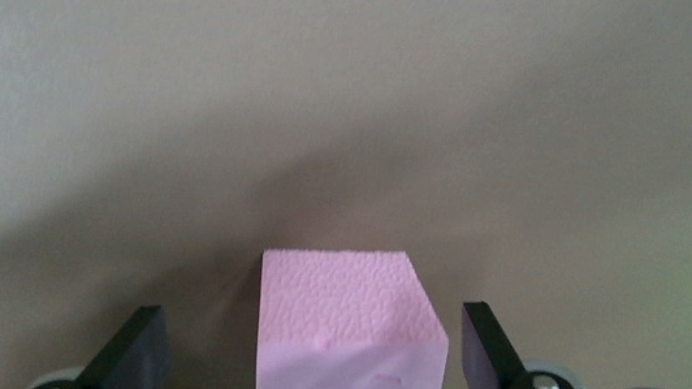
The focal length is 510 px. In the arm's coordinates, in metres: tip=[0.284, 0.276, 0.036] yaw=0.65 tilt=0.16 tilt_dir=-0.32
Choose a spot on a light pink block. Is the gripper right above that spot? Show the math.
Light pink block: at (353, 338)
Where the gripper would land: (315, 305)
Offset right in the picture ~ 0.011 m
Offset up in the picture ~ -0.005 m
Picture right, in the arm's axes = (cos(yaw), sin(yaw)) = (cos(0.65), sin(0.65)) = (0.796, 0.605)
Picture up, in the arm's axes = (-sin(yaw), cos(yaw)) = (-0.605, 0.796)
Move = offset right * picture right + offset up * picture up = 0.011 * (0.796, 0.605) + (-0.005) * (-0.605, 0.796) = (0.012, 0.003) m
Goal = tip + move = (0.284, 0.276) + (0.012, 0.003) = (0.296, 0.279) m
Distance to move = sqrt(0.012**2 + 0.003**2) = 0.012 m
Lined up (within 0.02 m)? 0.012 < 0.02, so yes
